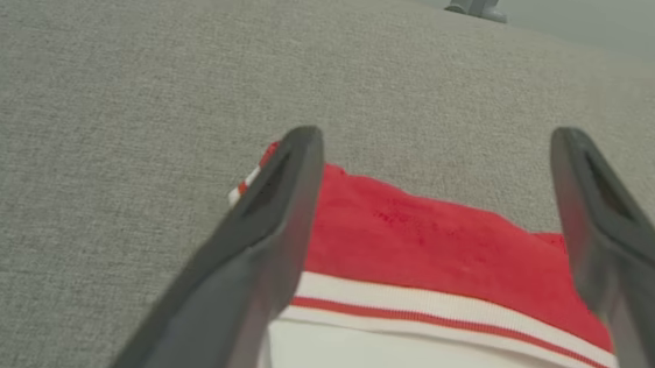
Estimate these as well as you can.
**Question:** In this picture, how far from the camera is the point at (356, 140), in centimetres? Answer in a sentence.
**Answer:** Relative to the camera, the point at (356, 140) sits at a depth of 27.7cm.

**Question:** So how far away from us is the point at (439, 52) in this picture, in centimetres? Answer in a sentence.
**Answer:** Looking through the camera, the point at (439, 52) is about 35.5cm away.

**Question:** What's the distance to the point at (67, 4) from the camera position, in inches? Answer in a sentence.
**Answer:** Along the camera's viewing axis, the point at (67, 4) is 12.3in out.

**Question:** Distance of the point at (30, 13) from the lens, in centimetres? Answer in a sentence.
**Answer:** Seen from the camera, the point at (30, 13) lies at a depth of 30.0cm.

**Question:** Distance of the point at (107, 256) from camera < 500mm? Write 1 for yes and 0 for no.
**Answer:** 1

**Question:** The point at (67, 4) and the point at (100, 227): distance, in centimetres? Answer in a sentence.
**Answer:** The segment joining the point at (67, 4) and the point at (100, 227) has a length of 15.4cm.

